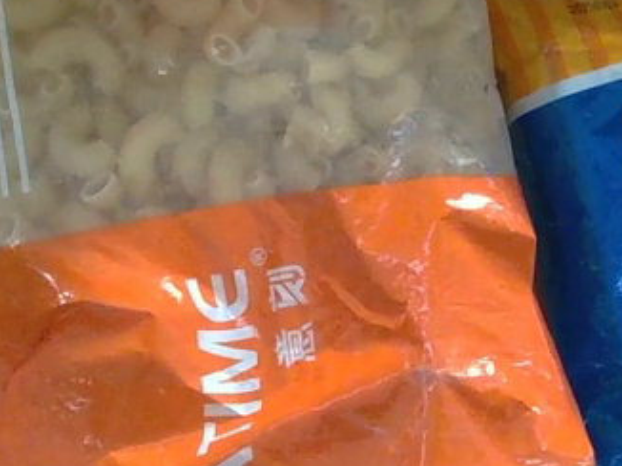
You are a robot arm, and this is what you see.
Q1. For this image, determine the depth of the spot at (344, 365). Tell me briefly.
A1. 205 millimetres, roughly.

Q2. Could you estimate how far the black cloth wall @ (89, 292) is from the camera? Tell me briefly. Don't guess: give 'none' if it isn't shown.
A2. none

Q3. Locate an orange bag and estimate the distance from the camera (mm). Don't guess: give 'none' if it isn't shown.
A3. (268, 363), 194 millimetres

